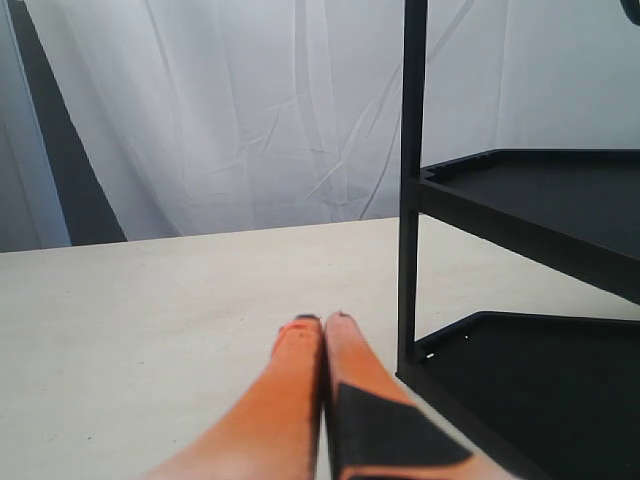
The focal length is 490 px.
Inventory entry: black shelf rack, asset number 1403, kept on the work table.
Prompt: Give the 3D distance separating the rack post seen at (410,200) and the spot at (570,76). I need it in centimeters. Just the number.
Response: 58.2

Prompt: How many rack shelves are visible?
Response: Two shelves

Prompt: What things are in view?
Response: A black shelf rack, a pale tabletop, a whitish sheet behind it, and orange and black gripper fingers.

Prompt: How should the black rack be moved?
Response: Grip it firmly by its frame and lift it steadily so it doesn't tip or scrape the table.

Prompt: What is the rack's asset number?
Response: The rack's asset number is 1403.

